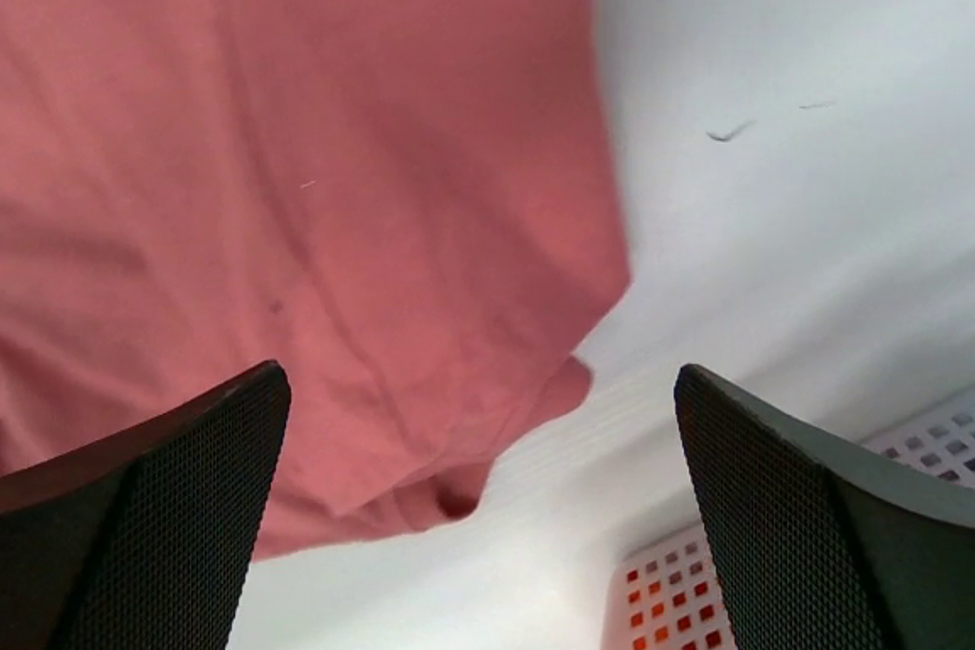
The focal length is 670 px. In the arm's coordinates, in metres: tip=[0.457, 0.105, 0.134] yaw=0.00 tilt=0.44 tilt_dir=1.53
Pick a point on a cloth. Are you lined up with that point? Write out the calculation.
Cloth: pixel (286, 124)
Going straight down, the gripper lands at: (477, 228)
Error right in the image ≈ -0.067 m
Error up in the image ≈ 0.034 m
Image right, in the arm's axes = (cos(yaw), sin(yaw)) = (cos(0.00), sin(0.00)) = (1.000, 0.000)
Image up, in the arm's axes = (-sin(yaw), cos(yaw)) = (0.000, 1.000)
Move = error right × image right + error up × image up = -0.067 × (1.000, 0.000) + 0.034 × (0.000, 1.000) = (-0.067, 0.034) m
Target = tip + move = (0.457, 0.105) + (-0.067, 0.034) = (0.390, 0.139) m
Distance to move = √((-0.067)² + 0.034²) = 0.075 m
Lined up (within 0.02 m)? 0.075 ≥ 0.02, so no
